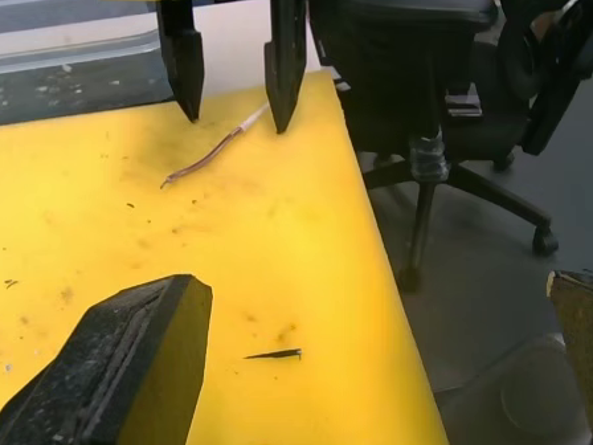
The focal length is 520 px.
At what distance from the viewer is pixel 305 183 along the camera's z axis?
27.5 centimetres

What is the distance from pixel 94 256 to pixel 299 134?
132mm

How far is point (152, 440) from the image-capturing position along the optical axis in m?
0.068

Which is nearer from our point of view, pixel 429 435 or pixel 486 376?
pixel 429 435

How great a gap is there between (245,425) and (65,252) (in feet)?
0.444

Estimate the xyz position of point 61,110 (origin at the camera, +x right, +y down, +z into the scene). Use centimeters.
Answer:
(-16.6, -7.9, 38.4)

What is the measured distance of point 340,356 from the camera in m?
0.191

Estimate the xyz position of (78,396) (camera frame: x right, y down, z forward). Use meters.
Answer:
(-0.026, 0.020, 0.062)

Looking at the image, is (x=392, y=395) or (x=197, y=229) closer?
(x=392, y=395)

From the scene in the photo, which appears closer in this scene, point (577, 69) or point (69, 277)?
point (69, 277)

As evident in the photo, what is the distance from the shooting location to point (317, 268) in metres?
0.228

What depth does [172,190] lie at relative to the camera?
28.5 cm

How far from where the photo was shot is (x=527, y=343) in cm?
35.1

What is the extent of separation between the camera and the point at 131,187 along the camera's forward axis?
0.957 ft

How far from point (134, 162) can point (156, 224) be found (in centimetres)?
6.2

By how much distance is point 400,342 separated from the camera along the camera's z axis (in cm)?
19.3

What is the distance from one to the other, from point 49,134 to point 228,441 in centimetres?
25.5

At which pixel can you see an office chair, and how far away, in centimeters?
(424, 49), 83.7 centimeters
